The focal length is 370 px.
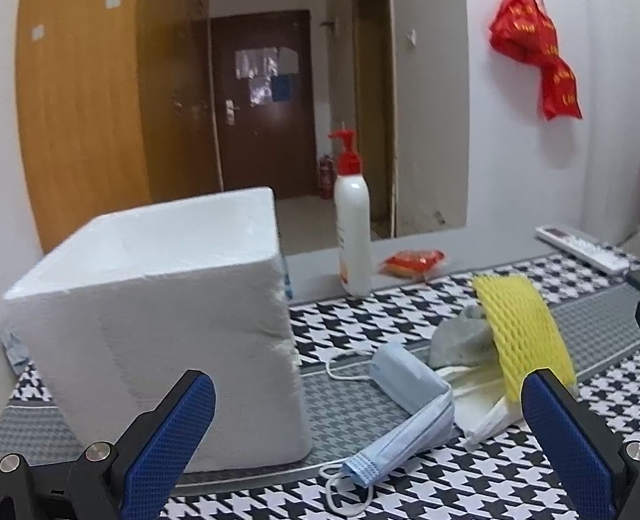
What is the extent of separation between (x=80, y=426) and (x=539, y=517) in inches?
12.14

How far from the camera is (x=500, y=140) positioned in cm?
135.0

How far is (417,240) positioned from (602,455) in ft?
1.843

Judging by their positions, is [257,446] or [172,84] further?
[172,84]

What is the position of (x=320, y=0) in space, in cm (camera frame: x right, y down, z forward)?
(-8.2, -267.2, 317.1)

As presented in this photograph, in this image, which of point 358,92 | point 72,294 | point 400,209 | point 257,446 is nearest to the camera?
point 72,294

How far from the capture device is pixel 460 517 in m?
0.179

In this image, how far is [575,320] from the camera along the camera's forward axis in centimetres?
34.5

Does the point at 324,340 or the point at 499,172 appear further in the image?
the point at 499,172

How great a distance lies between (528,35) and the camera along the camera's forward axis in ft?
3.504

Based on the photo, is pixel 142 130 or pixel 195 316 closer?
pixel 195 316

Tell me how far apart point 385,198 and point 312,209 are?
0.830 metres

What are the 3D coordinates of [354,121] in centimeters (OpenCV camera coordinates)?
(26.1, -111.0, 282.7)

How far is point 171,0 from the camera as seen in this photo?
1531 millimetres

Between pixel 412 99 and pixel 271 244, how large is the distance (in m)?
1.835

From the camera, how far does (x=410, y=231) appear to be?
209.8cm

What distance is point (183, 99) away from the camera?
203.0 centimetres

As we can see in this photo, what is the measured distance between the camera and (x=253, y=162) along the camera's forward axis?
372.4cm

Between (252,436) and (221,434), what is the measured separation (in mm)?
20

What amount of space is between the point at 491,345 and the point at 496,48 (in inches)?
53.70

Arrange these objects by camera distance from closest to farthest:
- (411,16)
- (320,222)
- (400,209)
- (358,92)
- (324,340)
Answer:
(324,340) < (411,16) < (400,209) < (358,92) < (320,222)

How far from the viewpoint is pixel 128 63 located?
1097 mm

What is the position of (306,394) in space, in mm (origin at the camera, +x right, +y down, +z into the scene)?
(-14, 116, 307)
